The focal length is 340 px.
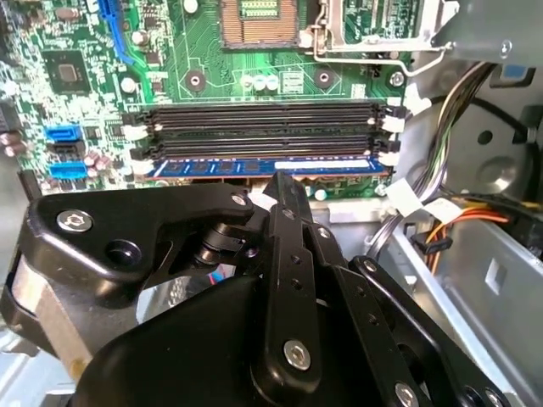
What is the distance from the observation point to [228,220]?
106 millimetres

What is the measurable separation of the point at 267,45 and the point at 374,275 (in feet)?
0.452

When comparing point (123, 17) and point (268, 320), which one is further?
point (123, 17)

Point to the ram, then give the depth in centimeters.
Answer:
[255,166], 19.4 centimeters

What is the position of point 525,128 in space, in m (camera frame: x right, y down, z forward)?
(0.171, -0.050, 0.222)

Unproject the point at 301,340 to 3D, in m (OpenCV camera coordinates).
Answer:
(0.006, 0.028, 0.067)

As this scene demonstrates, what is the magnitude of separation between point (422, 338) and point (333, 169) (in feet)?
0.370

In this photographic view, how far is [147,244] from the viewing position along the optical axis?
74 millimetres

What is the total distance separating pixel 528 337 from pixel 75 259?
20.9 centimetres

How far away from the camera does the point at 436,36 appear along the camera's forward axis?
6.56 inches

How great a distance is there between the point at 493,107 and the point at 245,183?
167 mm

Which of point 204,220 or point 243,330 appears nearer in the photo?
point 243,330

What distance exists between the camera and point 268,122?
0.664 feet

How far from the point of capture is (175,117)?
198 mm

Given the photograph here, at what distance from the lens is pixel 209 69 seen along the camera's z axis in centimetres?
19.2

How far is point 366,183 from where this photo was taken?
230mm

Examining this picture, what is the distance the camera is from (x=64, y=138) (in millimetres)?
200

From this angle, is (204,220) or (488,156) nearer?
(204,220)
